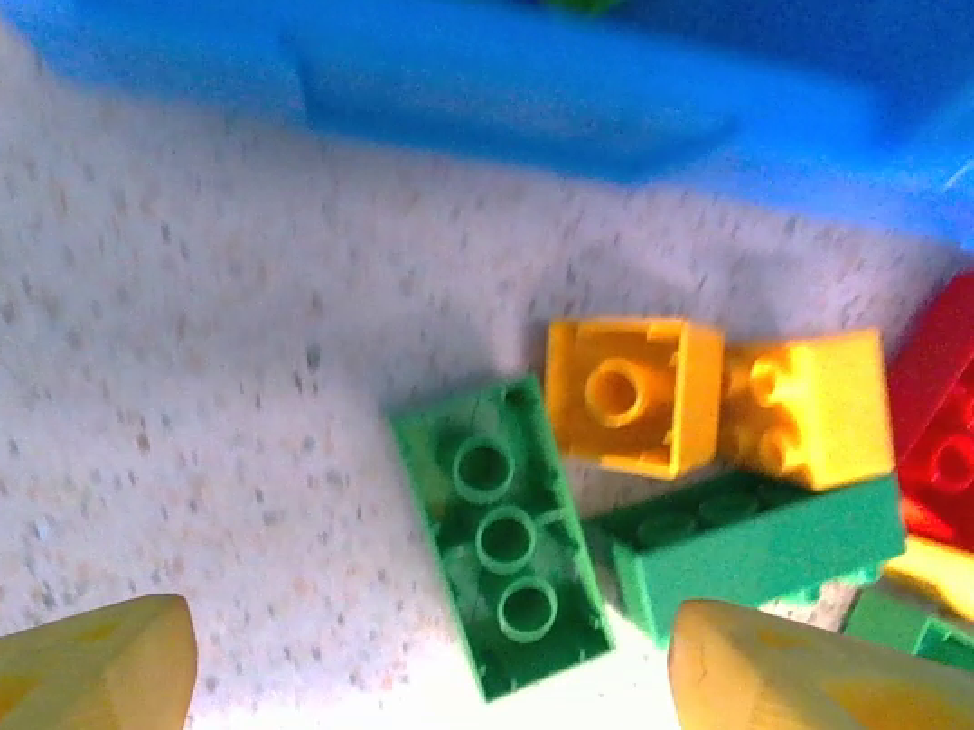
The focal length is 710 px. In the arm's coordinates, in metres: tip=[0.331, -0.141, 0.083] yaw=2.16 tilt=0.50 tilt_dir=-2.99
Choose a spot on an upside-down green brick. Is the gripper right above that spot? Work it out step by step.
Upside-down green brick: at (503, 539)
Where the gripper would land: (364, 518)
Offset right in the picture ≈ 0.027 m
Offset up in the picture ≈ -0.001 m
Picture right, in the arm's axes = (cos(yaw), sin(yaw)) = (cos(2.16), sin(2.16)) = (-0.556, 0.831)
Picture up, in the arm's axes = (-sin(yaw), cos(yaw)) = (-0.831, -0.556)
Move = offset right × picture right + offset up × picture up = 0.027 × (-0.556, 0.831) + (-0.001) × (-0.831, -0.556) = (-0.014, 0.023) m
Target = tip + move = (0.331, -0.141) + (-0.014, 0.023) = (0.317, -0.118) m
Distance to move = √((-0.014)² + 0.023²) = 0.027 m
Lined up (within 0.02 m)? 0.027 ≥ 0.02, so no
